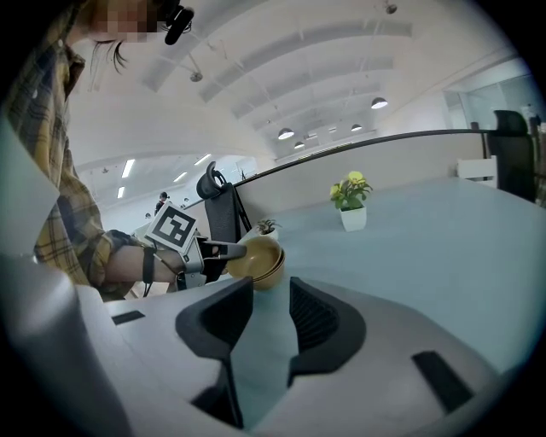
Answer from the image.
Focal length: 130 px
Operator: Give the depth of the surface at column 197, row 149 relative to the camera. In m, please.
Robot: about 2.68 m
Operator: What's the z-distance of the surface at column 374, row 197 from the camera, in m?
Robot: about 0.48 m
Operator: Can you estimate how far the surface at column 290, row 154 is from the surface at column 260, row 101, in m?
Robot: about 2.63 m
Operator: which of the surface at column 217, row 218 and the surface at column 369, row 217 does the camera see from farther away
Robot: the surface at column 217, row 218
